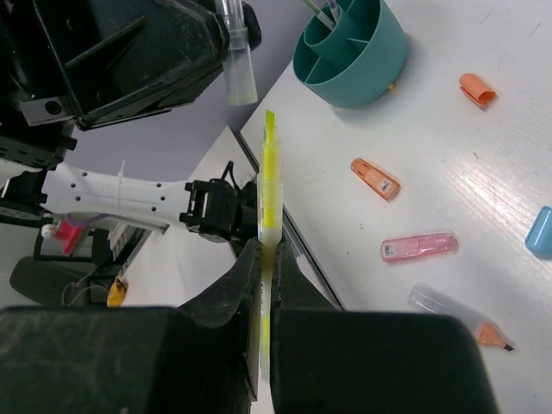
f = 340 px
Operator: farther from camera: the spot at pixel x=499, y=31 than the spot at pixel x=347, y=160? True or false?
Robot: false
Operator: What distance separates the spot at pixel x=419, y=375 from the spot at pixel x=501, y=246? Use a full sentence.
Robot: Measured in 3D, the distance from the spot at pixel x=419, y=375 to the spot at pixel x=501, y=246 is 368 millimetres.
Operator: Does the camera see the spot at pixel x=448, y=235 at a greater distance than the spot at pixel x=84, y=127? True or false?
Robot: true
Operator: Next, the distance between the spot at pixel x=347, y=160 and the spot at pixel x=240, y=228. Use a full sentence.
Robot: Measured in 3D, the distance from the spot at pixel x=347, y=160 to the spot at pixel x=240, y=228 is 196 millimetres.
Operator: Which is farther out, the spot at pixel x=501, y=246 or the spot at pixel x=240, y=228? Use a full sentence.
Robot: Between the spot at pixel x=501, y=246 and the spot at pixel x=240, y=228, the object deeper in the scene is the spot at pixel x=240, y=228.
